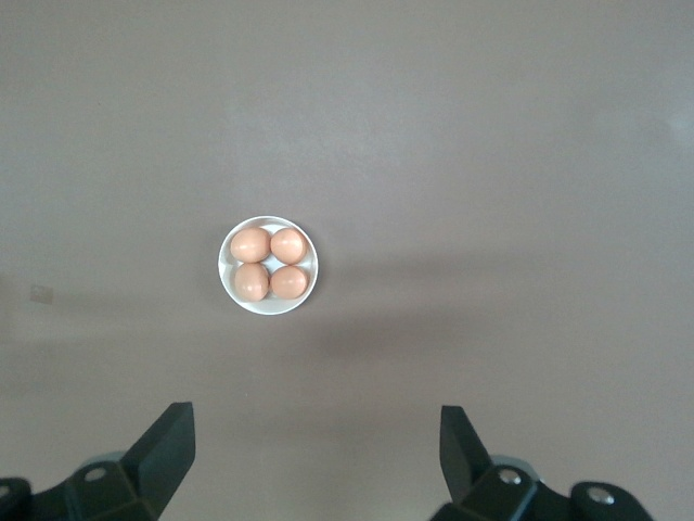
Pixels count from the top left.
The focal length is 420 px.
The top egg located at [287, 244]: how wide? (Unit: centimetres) I'd say 4.2cm.
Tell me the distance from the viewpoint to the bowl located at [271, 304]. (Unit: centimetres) It's about 52.2cm away.
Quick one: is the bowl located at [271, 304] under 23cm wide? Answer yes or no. Yes
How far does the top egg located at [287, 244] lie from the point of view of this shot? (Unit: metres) 0.495m.
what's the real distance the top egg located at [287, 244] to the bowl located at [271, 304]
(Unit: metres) roughly 0.082m
